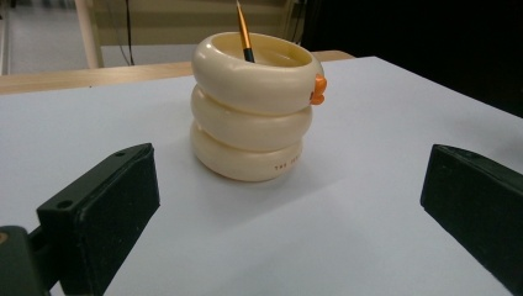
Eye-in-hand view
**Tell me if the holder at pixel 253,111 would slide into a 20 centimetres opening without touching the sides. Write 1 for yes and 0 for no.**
1

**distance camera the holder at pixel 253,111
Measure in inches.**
~7.2 inches

